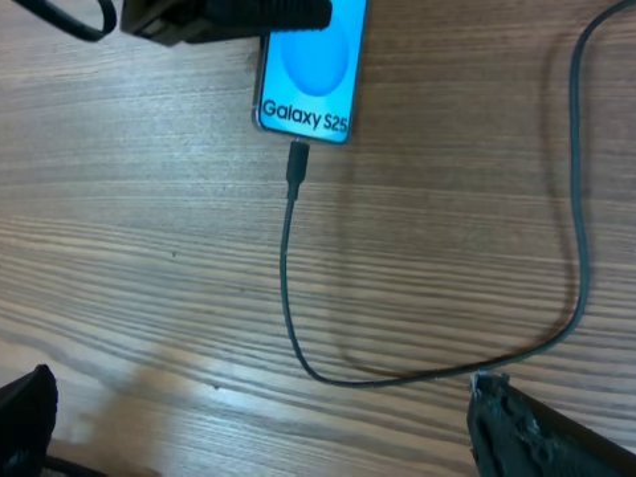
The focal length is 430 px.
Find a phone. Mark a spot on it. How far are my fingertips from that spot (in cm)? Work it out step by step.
Where the fingertips would meet: at (262, 395), depth ≈ 9.5 cm
Phone: at (310, 58), depth ≈ 26.0 cm
Forward = object depth - fingertip depth = 26.0 - 9.5 = 16.5 cm
Right of the fingertips ≈ 2.9 cm
Down from the fingertips ≈ -14.3 cm
Distance = √(forward² + right² + down²) = √(16.5² + 2.9² + (-14.3)²) = 22.0 cm
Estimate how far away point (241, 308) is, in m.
0.325
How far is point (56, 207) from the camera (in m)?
0.381
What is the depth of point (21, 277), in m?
0.405
